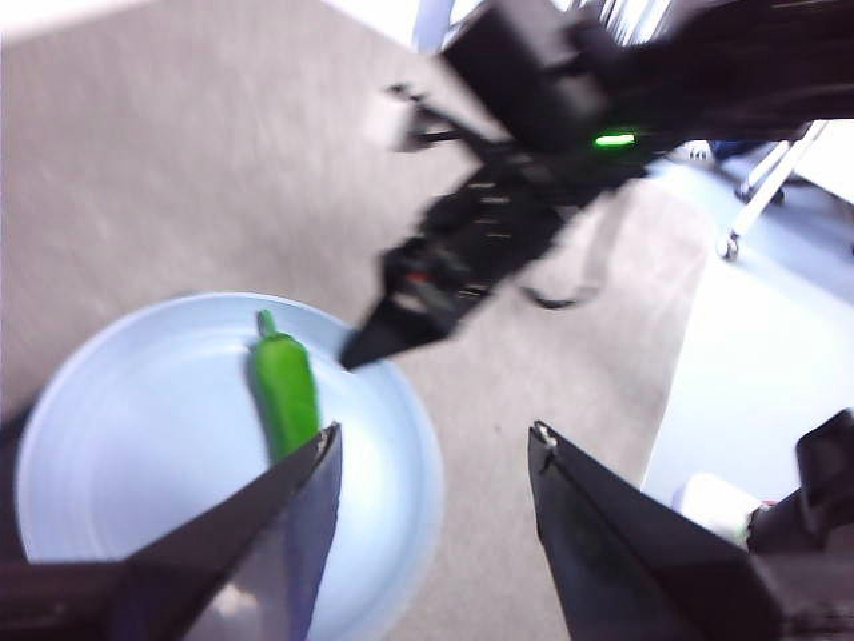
### Compared with the jaws, is the plate located at (122, 442) on the left or the right?
left

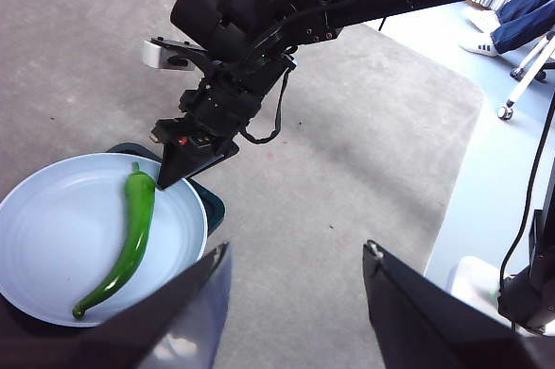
### Compared with the jaws, is the plate located at (45, 234) on the left or the right?
left

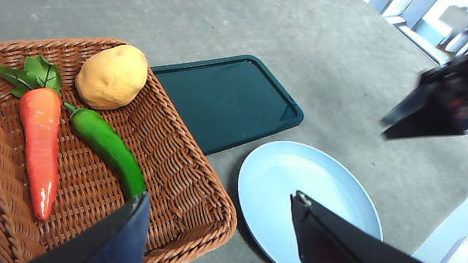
### Compared with the jaws, is the basket located at (192, 202) on the left or the right?
left

